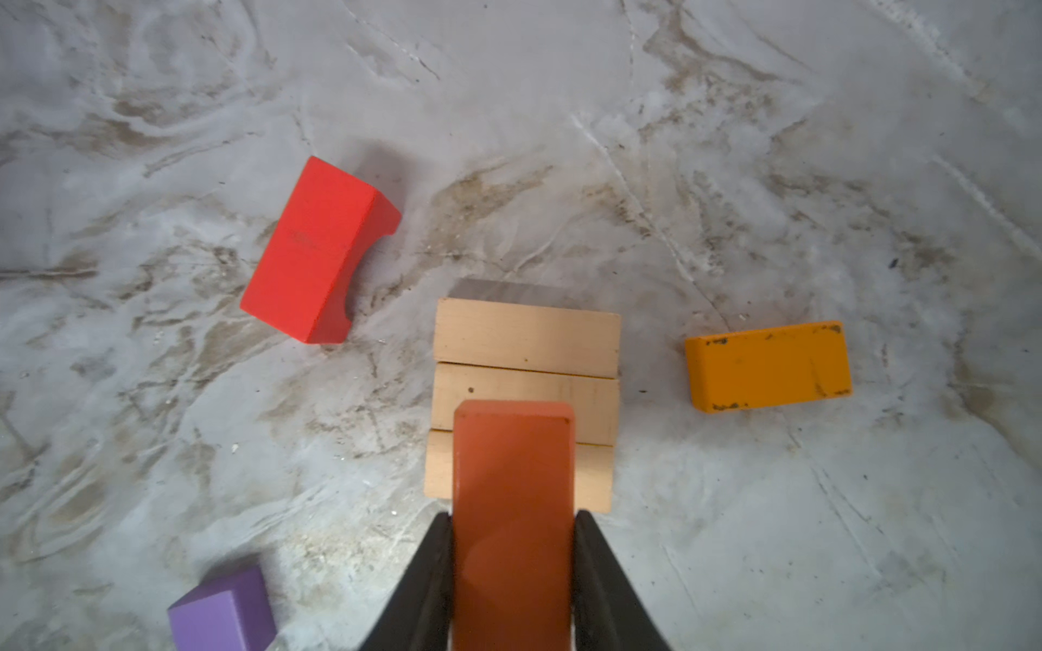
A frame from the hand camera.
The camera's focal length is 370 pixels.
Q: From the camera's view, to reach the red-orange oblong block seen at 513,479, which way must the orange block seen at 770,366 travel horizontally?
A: left
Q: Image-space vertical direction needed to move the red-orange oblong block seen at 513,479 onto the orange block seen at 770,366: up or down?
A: up
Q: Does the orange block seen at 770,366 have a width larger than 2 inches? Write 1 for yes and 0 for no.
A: 0
